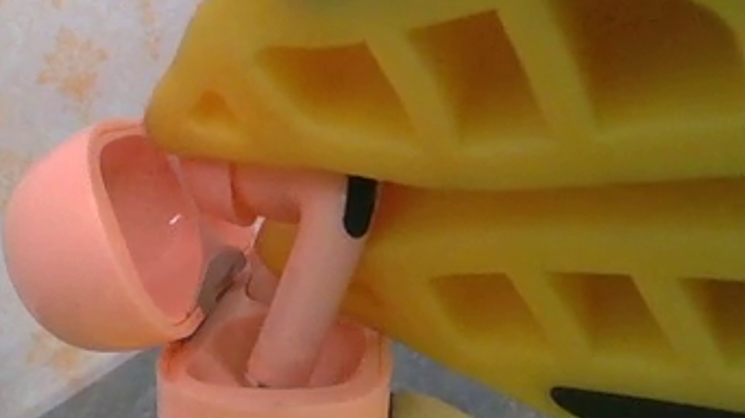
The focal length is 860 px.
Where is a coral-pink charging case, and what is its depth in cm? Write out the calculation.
Position in the image: (114, 242)
Opposite edges: (31, 168), (196, 326)
Size in pixels = √((196 - 31)² + (326 - 168)²) = 228 px
Physical size ≈ 2.0 cm
Depth = focal length · physical size / size in pixels = 860 · 2.0 / 228 = 7.5 cm
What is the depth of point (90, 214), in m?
0.069
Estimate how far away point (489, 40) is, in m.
0.063
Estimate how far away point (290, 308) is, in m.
0.079
